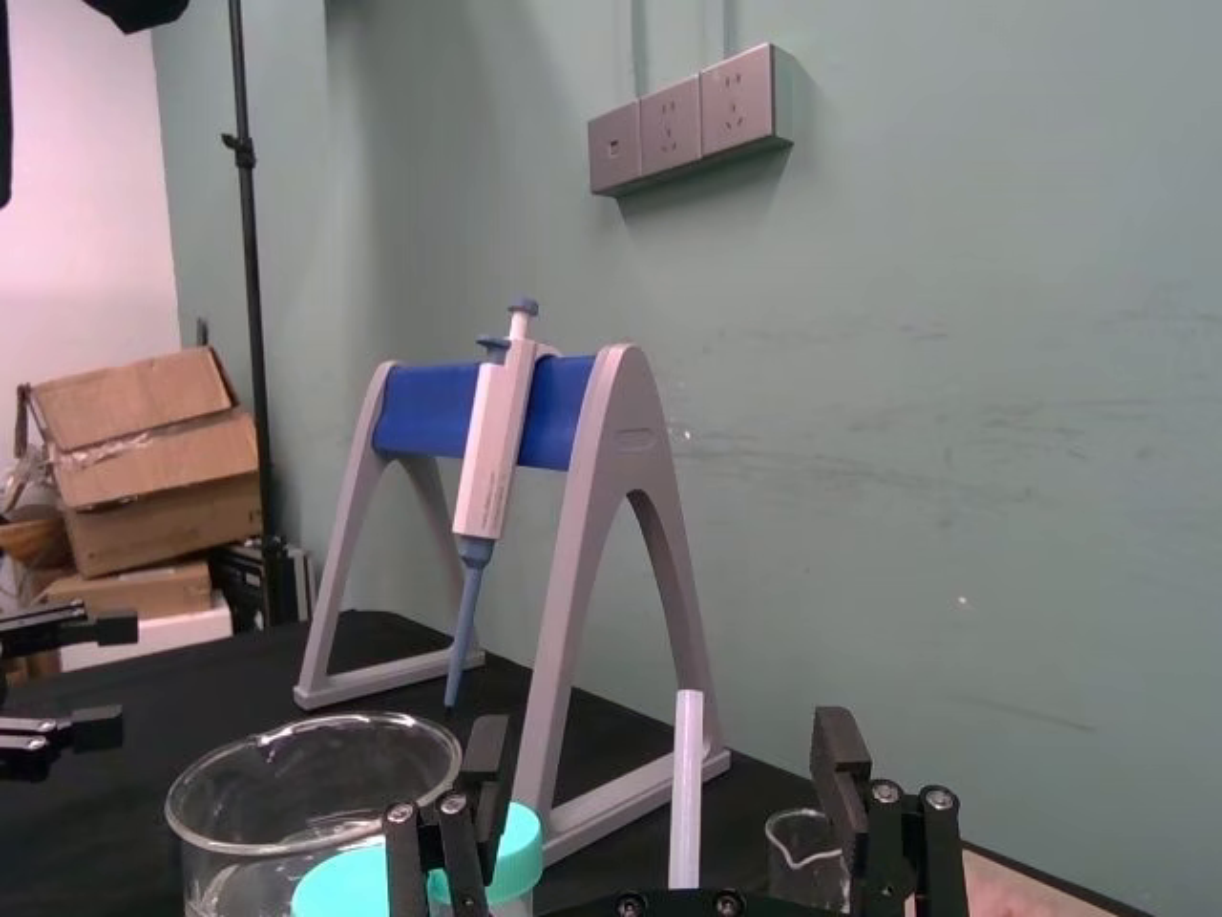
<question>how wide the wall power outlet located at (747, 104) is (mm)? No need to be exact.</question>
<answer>94 millimetres</answer>
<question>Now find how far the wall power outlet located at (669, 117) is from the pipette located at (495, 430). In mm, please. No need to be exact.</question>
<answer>530 millimetres</answer>
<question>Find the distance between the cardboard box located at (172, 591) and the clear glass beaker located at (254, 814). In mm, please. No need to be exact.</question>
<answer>1680 millimetres</answer>
